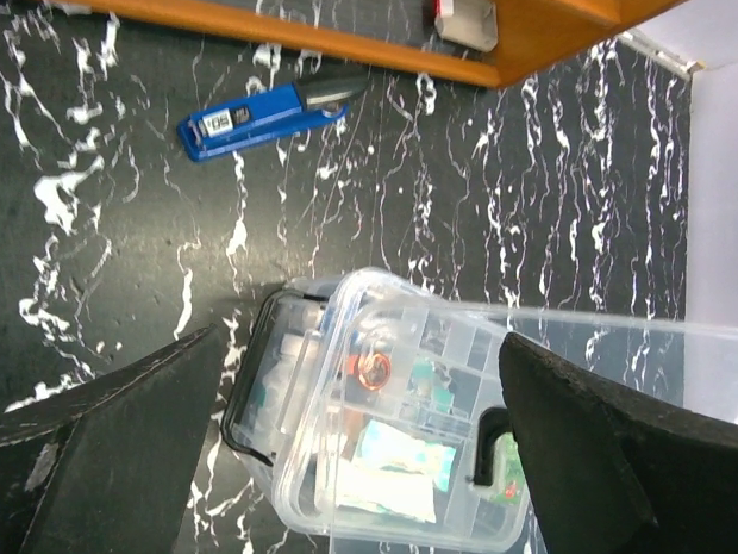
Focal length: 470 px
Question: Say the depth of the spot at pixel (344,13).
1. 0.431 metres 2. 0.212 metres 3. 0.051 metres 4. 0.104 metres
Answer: 1

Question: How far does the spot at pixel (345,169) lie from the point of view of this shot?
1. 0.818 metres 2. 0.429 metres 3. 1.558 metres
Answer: 2

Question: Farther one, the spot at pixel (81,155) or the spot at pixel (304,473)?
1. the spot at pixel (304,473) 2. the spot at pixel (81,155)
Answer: 2

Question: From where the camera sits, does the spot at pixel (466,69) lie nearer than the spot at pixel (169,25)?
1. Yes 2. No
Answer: 2

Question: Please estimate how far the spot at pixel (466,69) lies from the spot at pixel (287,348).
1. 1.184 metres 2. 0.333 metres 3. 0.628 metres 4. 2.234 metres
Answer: 2

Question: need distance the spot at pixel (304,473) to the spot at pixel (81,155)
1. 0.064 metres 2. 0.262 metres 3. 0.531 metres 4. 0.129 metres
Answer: 2

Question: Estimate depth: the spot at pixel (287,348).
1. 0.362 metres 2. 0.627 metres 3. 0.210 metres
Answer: 1

